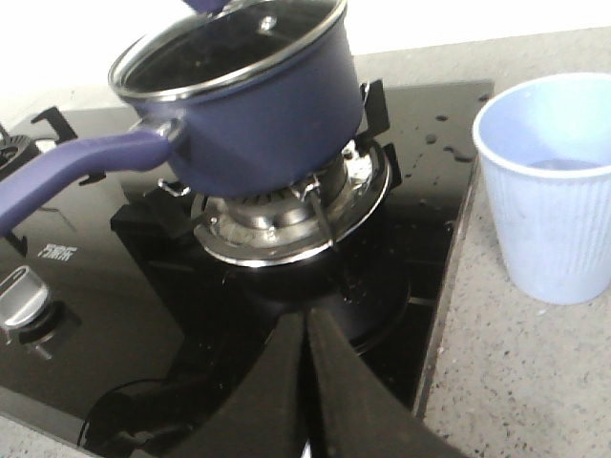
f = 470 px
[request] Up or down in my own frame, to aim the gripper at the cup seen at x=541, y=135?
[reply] Up
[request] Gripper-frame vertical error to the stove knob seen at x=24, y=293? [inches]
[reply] Down 4.6 in
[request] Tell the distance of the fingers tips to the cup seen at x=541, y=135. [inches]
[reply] Around 8.1 in
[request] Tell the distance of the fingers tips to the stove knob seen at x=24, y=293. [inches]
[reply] Around 13.7 in
